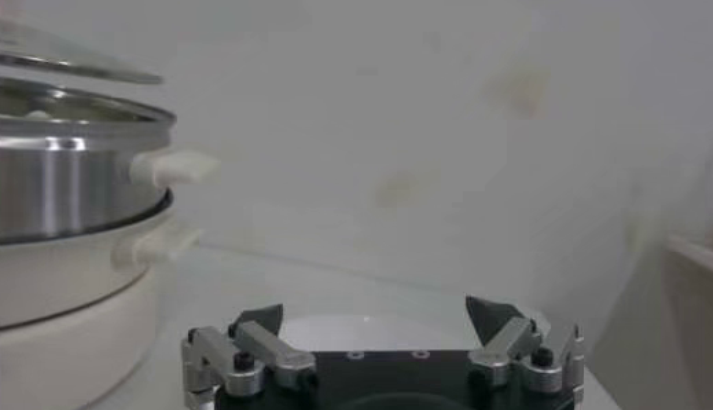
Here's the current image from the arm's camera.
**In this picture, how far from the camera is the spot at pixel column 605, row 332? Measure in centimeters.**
About 72.7 centimeters.

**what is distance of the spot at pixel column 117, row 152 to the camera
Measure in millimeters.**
About 308 millimeters.

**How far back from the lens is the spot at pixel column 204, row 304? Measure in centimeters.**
About 53.6 centimeters.

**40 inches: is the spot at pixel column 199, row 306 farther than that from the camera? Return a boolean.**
False

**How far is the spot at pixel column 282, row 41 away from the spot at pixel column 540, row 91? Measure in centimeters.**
About 37.9 centimeters.

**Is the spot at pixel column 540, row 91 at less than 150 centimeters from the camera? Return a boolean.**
True

